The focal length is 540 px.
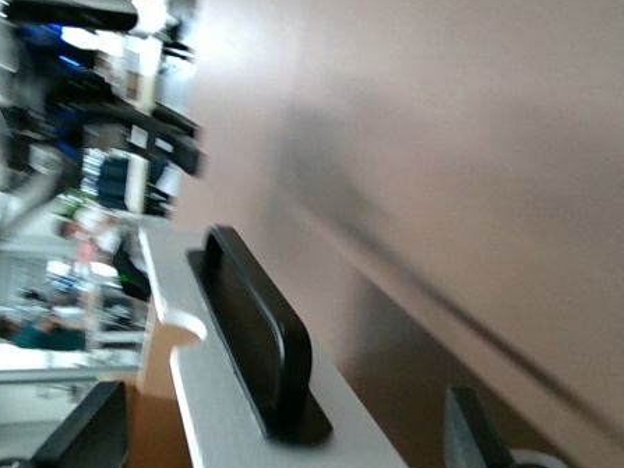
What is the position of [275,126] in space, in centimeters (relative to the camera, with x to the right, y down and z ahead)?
(-4.8, -14.4, 72.0)

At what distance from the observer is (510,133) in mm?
320

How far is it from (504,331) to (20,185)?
44.7 centimetres

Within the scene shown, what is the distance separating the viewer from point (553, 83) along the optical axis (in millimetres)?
291

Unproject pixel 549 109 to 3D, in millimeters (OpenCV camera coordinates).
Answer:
(132, -69, 293)

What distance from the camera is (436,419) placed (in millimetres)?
372

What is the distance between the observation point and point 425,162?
40.1cm

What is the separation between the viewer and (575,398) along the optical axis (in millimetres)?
270

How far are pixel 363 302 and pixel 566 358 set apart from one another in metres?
0.213

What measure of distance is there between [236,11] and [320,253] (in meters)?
0.600

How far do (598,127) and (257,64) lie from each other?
2.071ft

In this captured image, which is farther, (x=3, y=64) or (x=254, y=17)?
(x=254, y=17)

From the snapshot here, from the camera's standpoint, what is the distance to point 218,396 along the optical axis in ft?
0.658

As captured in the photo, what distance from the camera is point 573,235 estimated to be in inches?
10.86

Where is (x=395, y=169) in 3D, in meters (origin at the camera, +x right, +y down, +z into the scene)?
(0.068, -0.053, 0.438)

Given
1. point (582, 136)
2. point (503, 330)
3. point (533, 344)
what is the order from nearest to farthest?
point (582, 136) < point (533, 344) < point (503, 330)

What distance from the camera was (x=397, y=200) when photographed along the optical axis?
43.3 centimetres

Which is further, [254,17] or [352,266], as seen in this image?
[254,17]

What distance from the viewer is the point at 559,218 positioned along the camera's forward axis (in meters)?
0.284

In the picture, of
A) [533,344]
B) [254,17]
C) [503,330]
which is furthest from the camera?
[254,17]

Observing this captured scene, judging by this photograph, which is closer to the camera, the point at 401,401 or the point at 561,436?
the point at 561,436

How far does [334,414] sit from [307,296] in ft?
1.279

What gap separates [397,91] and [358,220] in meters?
0.120
